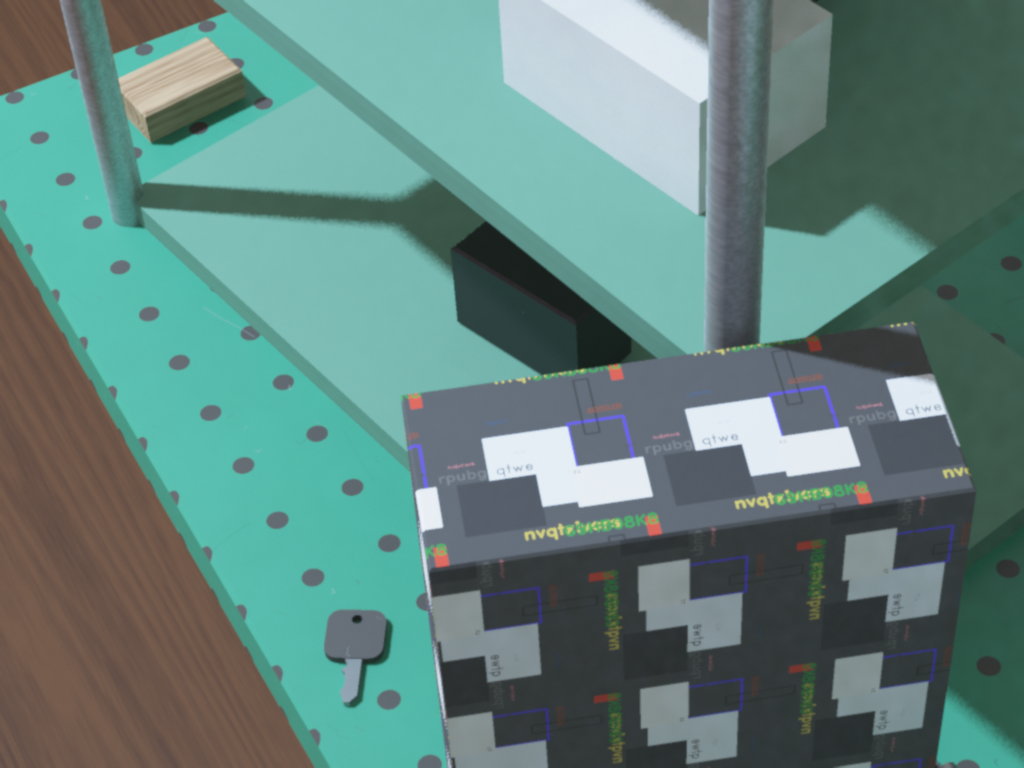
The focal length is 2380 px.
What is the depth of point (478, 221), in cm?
99.8
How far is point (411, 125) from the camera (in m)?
0.770
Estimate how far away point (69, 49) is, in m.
2.524
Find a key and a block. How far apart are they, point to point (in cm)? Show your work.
Key: pixel (354, 645), depth: about 86.5 cm
Block: pixel (658, 79), depth: about 71.2 cm
Offset across the image: about 21.1 cm
Depth offset = 86.5 - 71.2 = 15.3 cm
Distance = sqrt(offset across the image^2 + depth offset^2) = sqrt(21.1^2 + 15.3^2) = 26.1 cm
